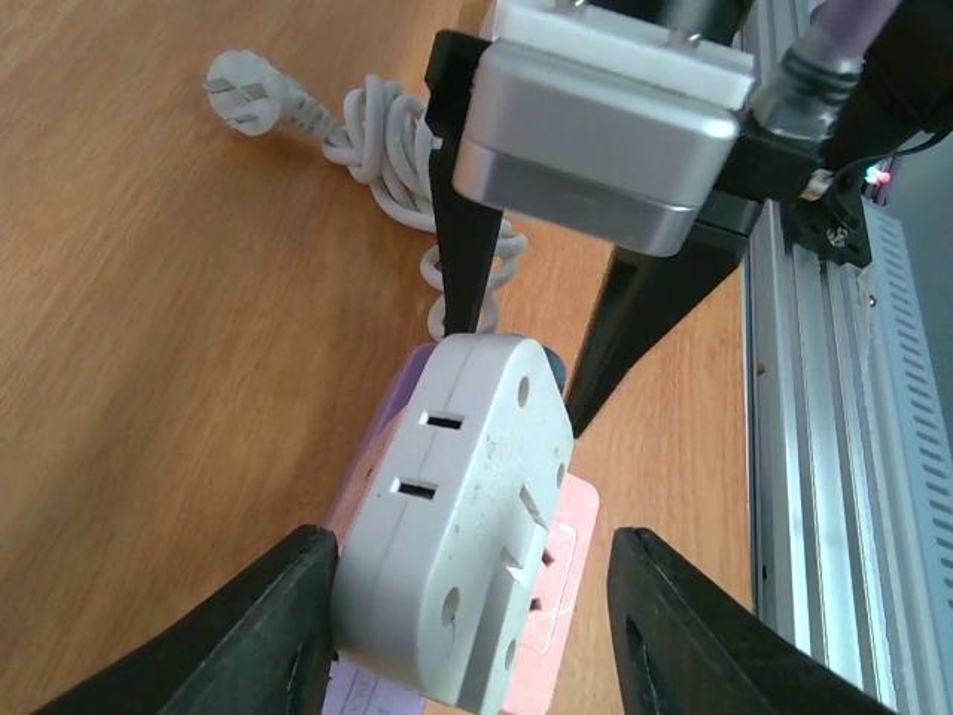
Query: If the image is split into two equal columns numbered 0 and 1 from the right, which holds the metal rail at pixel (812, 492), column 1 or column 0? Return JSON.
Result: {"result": "column 0"}
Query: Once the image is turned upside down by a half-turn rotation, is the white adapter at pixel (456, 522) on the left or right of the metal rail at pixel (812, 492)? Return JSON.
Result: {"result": "right"}
